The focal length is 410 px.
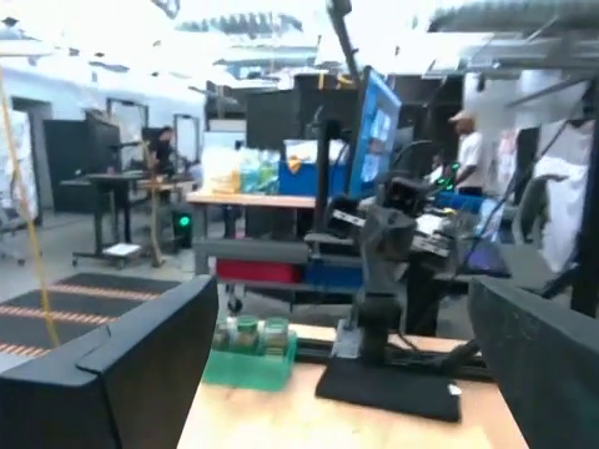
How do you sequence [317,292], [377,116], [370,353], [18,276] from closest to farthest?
[370,353], [377,116], [317,292], [18,276]

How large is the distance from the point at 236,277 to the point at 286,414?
212.5 cm

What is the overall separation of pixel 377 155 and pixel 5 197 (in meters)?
5.374

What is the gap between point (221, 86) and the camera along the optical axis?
19.304 ft

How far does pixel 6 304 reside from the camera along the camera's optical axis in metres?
3.325

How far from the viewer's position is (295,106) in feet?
9.484

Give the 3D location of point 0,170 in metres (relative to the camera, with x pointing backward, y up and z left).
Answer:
(-5.349, 0.716, 3.947)

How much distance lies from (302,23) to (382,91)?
3499mm

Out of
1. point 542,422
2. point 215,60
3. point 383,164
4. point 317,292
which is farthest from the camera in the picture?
point 215,60

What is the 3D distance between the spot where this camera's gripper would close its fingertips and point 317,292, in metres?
2.857

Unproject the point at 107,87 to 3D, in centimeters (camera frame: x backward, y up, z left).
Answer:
(-588.6, 198.0, 277.7)

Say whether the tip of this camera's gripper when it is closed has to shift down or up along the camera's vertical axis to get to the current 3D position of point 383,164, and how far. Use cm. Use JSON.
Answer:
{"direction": "up", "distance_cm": 27.1}

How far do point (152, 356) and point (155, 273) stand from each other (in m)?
4.524

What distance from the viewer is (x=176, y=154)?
5395 mm

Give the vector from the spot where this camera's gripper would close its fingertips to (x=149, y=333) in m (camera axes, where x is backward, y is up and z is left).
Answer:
(0.036, 0.000, 0.039)

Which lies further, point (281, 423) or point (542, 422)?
point (281, 423)

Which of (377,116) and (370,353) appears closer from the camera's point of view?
(370,353)

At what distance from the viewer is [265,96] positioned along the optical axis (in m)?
3.013

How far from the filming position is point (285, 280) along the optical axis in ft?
8.633

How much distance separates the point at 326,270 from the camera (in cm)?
259.9

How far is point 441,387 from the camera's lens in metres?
0.713

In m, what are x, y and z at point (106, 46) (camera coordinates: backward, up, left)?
(-5.708, 2.501, 2.713)

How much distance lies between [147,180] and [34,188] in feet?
6.570

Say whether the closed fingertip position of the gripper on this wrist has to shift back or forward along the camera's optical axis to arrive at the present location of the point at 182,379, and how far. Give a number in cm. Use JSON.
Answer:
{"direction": "back", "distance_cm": 2.4}

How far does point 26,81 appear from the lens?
580.0 cm

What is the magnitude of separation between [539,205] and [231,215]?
2.728 m

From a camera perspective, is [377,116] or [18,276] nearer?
[377,116]
